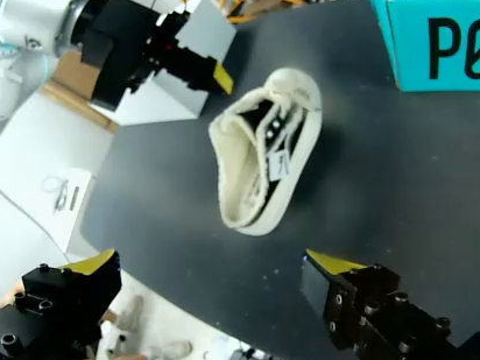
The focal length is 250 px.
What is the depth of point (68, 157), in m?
1.364
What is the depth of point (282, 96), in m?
0.297
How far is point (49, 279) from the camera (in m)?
0.066
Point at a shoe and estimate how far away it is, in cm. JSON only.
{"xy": [268, 146], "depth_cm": 28.1}
